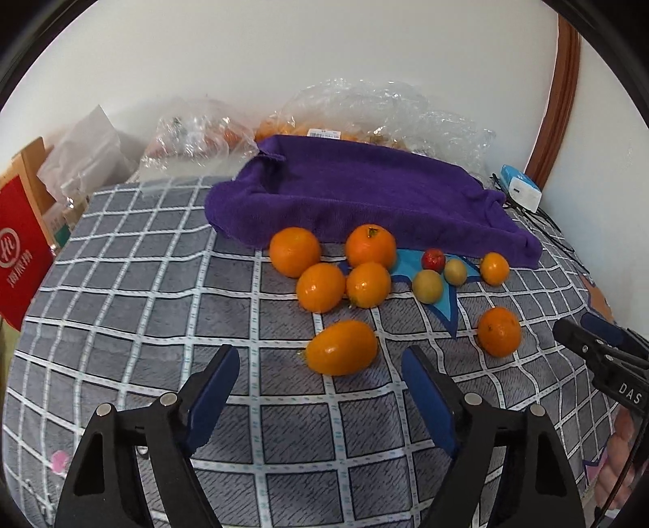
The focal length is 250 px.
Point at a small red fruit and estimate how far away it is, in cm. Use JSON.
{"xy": [433, 258], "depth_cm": 20.6}
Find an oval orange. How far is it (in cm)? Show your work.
Pixel: (342, 352)
Edges: (306, 363), (375, 336)
Span in the image = √((375 - 306)² + (363 - 336)²) = 74 px
True span ≈ 4.2 cm
Distance = focal length · true span / span in the image = 250 · 4.2 / 74 = 14.2 cm
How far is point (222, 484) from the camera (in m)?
0.089
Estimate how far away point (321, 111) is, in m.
0.381
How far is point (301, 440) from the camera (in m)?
0.111
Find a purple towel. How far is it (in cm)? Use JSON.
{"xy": [365, 190], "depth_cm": 29.4}
